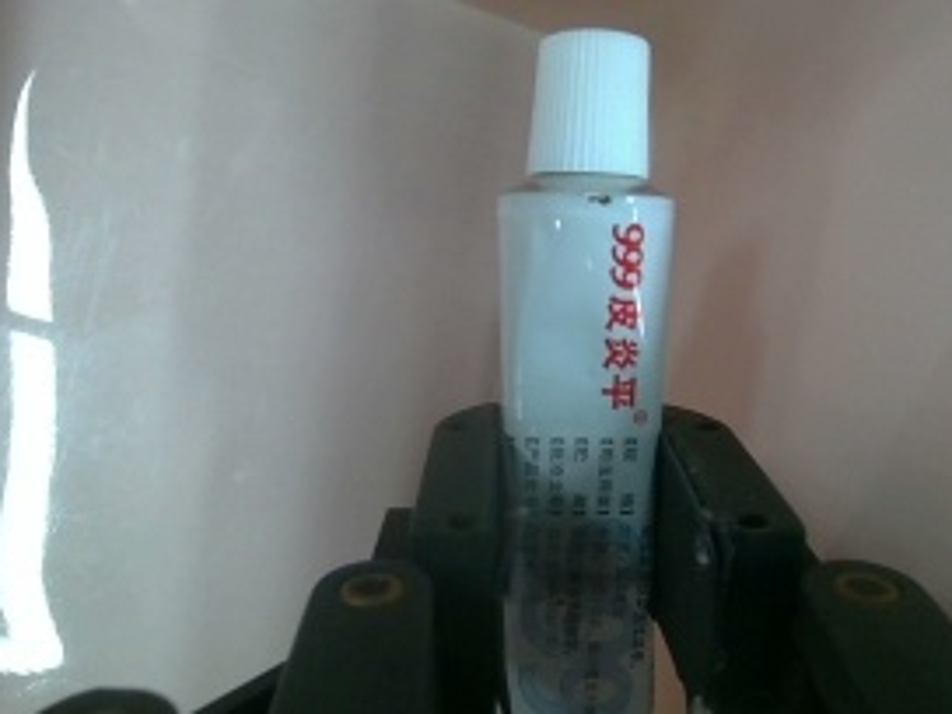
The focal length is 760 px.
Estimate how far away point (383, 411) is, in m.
0.159
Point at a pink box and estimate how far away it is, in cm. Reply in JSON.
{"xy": [201, 348], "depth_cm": 14.6}
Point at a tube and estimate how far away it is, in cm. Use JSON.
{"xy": [582, 334], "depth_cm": 9.2}
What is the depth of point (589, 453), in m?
0.094
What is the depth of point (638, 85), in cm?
9.3
